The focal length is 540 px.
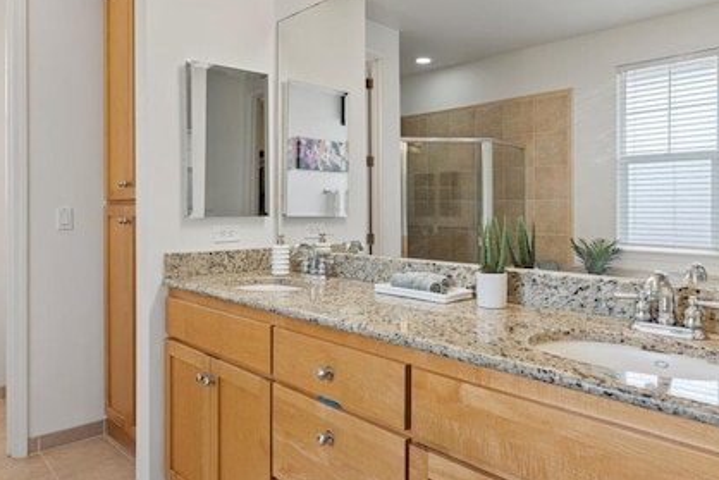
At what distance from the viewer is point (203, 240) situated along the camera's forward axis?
2238 millimetres

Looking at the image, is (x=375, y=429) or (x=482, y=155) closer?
(x=375, y=429)

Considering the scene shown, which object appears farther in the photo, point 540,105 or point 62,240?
point 62,240

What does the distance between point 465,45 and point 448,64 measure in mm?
81

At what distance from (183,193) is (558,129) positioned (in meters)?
1.41

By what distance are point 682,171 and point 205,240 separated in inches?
66.7

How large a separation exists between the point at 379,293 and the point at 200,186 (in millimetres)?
913

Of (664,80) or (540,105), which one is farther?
(540,105)

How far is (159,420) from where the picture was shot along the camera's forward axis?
6.99 ft

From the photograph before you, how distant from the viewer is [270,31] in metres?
2.41

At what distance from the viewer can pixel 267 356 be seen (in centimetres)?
158

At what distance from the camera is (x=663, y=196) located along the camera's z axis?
138 centimetres

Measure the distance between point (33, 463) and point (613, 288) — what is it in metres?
2.54

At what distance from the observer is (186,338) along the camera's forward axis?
6.47 ft

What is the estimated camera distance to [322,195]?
234 cm

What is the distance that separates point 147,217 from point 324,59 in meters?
0.97

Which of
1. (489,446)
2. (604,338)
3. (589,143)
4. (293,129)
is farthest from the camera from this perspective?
(293,129)

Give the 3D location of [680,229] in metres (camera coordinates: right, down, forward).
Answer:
(0.79, -0.03, 1.36)

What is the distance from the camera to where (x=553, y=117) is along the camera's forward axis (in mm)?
1552

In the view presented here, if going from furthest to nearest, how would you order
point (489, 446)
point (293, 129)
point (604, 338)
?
point (293, 129)
point (604, 338)
point (489, 446)

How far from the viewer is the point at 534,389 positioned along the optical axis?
3.16 feet

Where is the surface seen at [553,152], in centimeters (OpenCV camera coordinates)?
(55, -25, 155)

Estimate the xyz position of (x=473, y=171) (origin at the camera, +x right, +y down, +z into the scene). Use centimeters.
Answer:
(37, -22, 176)
